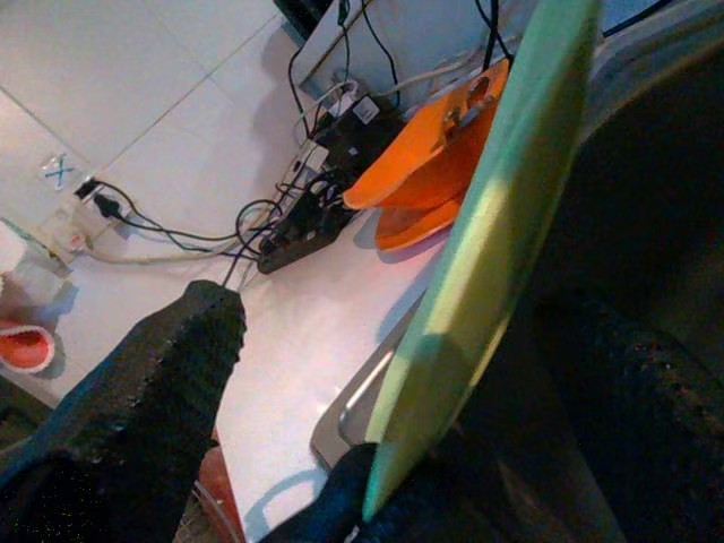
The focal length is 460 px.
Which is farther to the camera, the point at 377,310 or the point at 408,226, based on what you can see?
the point at 408,226

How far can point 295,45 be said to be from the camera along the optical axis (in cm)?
93.9

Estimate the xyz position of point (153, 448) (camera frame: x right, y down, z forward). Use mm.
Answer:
(-30, 26, 64)

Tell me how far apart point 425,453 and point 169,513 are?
0.040m

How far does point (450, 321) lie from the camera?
0.220ft

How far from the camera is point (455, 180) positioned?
0.429m

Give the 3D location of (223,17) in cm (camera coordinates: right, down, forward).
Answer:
(-27.7, -48.9, 88.6)

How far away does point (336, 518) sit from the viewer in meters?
0.069

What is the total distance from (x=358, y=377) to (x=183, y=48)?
2.668 ft

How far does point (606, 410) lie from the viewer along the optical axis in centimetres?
7.4

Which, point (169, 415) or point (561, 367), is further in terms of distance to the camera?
point (561, 367)

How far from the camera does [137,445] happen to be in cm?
6.1

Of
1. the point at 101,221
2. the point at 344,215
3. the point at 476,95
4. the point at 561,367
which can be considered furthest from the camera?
the point at 101,221

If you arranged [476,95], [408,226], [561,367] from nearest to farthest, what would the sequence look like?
[561,367] < [476,95] < [408,226]

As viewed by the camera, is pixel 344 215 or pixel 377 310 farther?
pixel 344 215

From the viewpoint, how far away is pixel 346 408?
310 millimetres

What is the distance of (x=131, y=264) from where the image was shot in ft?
2.877

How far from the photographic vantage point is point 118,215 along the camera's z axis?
0.841 metres

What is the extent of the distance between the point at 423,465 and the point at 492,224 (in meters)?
0.039

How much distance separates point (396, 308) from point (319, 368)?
0.093 m

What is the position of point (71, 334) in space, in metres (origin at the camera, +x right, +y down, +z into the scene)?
(-0.556, 0.131, 0.853)

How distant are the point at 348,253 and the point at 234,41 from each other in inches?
22.89

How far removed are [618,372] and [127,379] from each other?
0.246 ft
